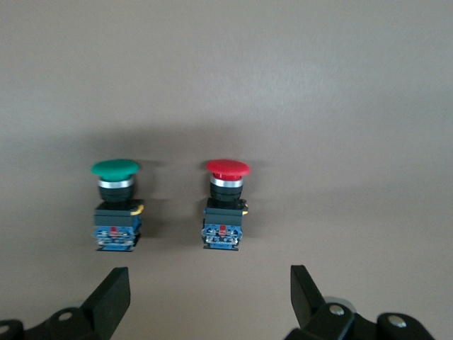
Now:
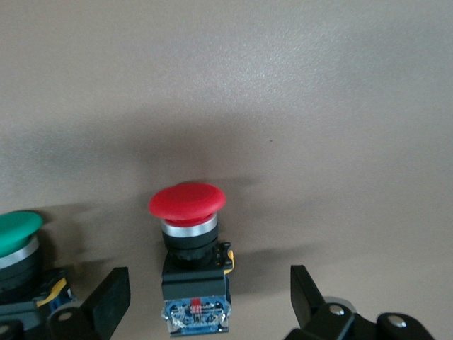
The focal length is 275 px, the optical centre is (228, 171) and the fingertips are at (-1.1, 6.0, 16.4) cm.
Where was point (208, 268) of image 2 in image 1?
[233, 208]
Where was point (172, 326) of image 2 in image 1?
[205, 242]
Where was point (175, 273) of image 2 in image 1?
[214, 207]
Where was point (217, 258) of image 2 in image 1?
[238, 206]
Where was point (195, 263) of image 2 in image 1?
[226, 204]
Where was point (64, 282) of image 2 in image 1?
[142, 207]
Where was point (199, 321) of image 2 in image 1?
[222, 241]
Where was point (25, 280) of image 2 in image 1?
[125, 199]
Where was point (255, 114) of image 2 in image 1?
[273, 125]
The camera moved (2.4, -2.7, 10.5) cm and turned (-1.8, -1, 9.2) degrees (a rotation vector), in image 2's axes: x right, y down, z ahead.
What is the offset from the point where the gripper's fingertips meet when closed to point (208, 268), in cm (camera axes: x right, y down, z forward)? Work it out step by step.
Same point in image 1: (233, 208)
Lens distortion: small
With the camera's turn undone = (233, 208) rotated by (1.8, 1, -9.2) degrees = (243, 198)
Shift in y = 198 - 268 = -70 px
Pixels from centre = 198 - 171 = 27 px
Depth = (focal length × move down - pixels from centre × move ahead) / shift = (275 × (-2.7) - 27 × 10.5) / (-70) = (-742.5 - 283.5) / (-70) = -1026 / (-70) = 14.7 cm
Right of the camera = (x - centre x) × depth / focal length = (208 - 228) × 14.7 / 275 = -1.1 cm
Down from the camera = (y - centre y) × depth / focal length = (268 - 171) × 14.7 / 275 = 5.2 cm
From the fingertips = (right, down, depth) - fingertips = (-1.1, 5.2, 14.7) - (-1.1, 6.0, 16.4) = (0.0, -0.8, -1.7) cm
Would the fingertips close on that exact spot? yes
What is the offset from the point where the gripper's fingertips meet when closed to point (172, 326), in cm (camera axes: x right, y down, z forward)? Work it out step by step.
Same point in image 1: (205, 242)
Lens distortion: small
With the camera's turn undone = (205, 242) rotated by (1.8, 1, -9.2) degrees = (221, 235)
Shift in y = 235 - 326 = -91 px
Pixels from centre = 235 - 171 = 64 px
Depth = (focal length × move down - pixels from centre × move ahead) / shift = (275 × (-2.7) - 64 × 10.5) / (-91) = (-742.5 - 672) / (-91) = -1414.5 / (-91) = 15.5 cm
Right of the camera ≈ -3.2 cm
Down from the camera ≈ 8.9 cm
From the fingertips = (right, down, depth) - fingertips = (-3.2, 8.9, 15.5) - (-1.1, 6.0, 16.4) = (-2.1, 2.9, -0.9) cm
Would the fingertips close on that exact spot? no
